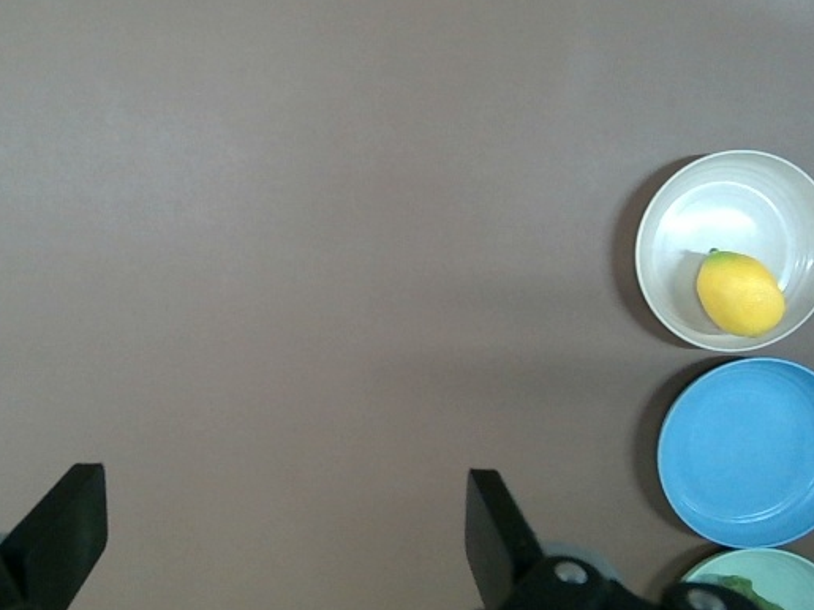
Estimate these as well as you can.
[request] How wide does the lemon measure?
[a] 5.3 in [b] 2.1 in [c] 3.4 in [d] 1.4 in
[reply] [c] 3.4 in
